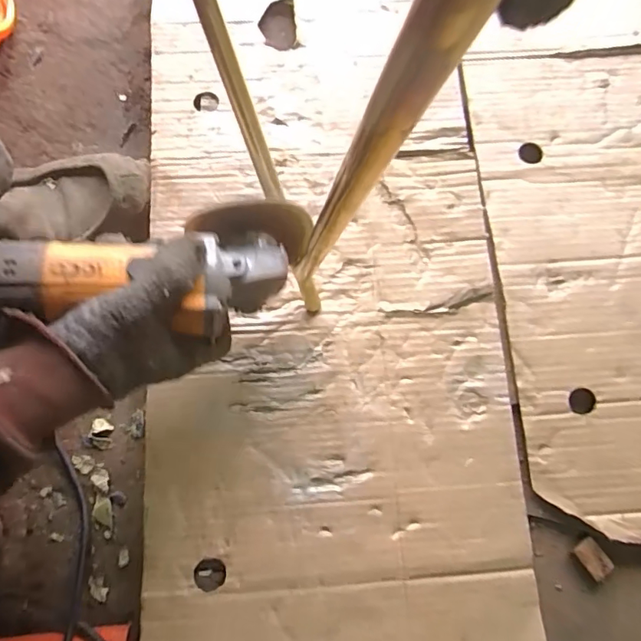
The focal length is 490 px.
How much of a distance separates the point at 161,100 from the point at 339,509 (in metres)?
0.45

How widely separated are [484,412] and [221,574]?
27.1cm

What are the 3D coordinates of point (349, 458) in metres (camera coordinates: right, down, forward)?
(0.026, 0.124, 0.439)

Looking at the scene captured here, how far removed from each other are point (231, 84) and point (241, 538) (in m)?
0.36

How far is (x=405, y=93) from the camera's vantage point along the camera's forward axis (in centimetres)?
12.3

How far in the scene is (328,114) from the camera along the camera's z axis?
52.3cm

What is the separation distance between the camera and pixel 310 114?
0.52 m

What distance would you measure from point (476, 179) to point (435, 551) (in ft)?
1.17

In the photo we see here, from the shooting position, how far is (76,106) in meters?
0.57

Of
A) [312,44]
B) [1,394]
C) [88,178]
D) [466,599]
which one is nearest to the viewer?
[1,394]

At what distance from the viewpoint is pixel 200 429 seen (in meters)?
0.44

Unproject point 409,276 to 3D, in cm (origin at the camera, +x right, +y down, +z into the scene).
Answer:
(8.8, -4.4, 48.3)

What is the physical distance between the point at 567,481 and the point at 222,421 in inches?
12.31

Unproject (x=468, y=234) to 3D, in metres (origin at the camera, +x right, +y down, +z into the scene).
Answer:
(0.149, -0.087, 0.490)

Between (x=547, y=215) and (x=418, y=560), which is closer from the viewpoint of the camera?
(x=418, y=560)

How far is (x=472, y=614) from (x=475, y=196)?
15.09 inches

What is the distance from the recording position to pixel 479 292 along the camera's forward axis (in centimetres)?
47.3

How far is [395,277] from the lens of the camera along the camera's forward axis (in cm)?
48.2

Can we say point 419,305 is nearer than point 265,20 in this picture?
Yes

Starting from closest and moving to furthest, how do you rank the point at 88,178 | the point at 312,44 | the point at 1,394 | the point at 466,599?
the point at 1,394, the point at 466,599, the point at 88,178, the point at 312,44

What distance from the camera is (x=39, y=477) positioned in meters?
0.46

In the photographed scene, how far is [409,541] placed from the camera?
1.380 ft

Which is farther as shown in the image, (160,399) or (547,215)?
(547,215)
